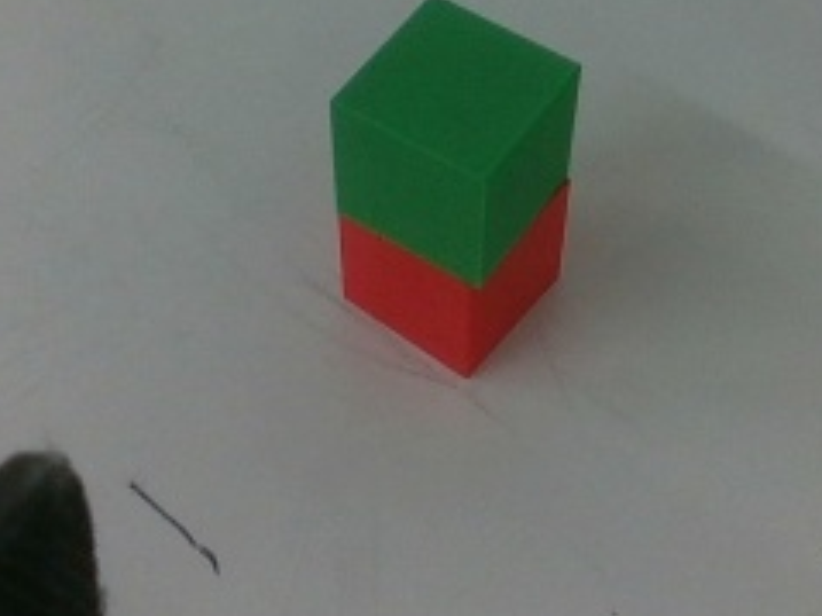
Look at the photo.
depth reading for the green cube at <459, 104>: 41 cm.
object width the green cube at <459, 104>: 7 cm.
